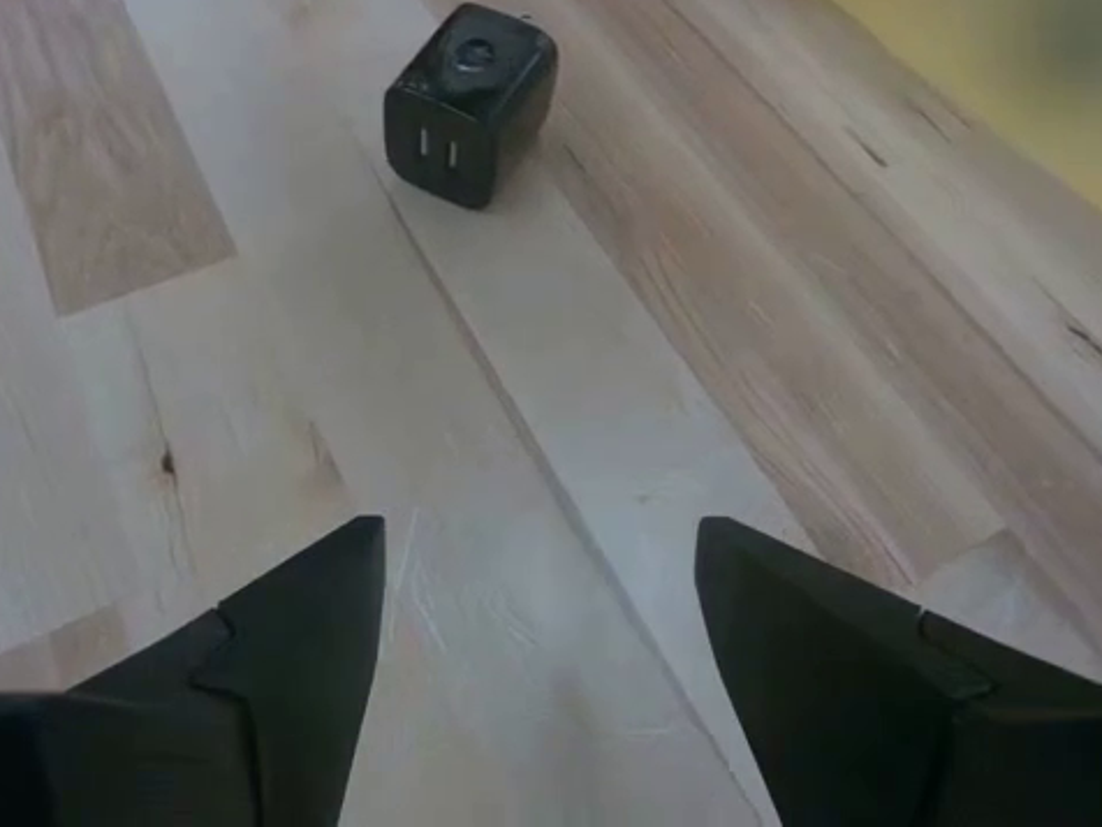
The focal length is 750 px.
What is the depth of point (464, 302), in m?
0.191
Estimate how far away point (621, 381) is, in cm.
18.3
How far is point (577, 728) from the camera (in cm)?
14.7
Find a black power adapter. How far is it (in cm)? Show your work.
Location: (466, 100)
Edges: (407, 66), (531, 139)
Apparent span = √((531 − 407)² + (139 − 66)²) = 144 px
True span ≈ 3.6 cm
Distance = focal length × true span ÷ apparent span = 750 × 3.6 ÷ 144 = 18.8 cm
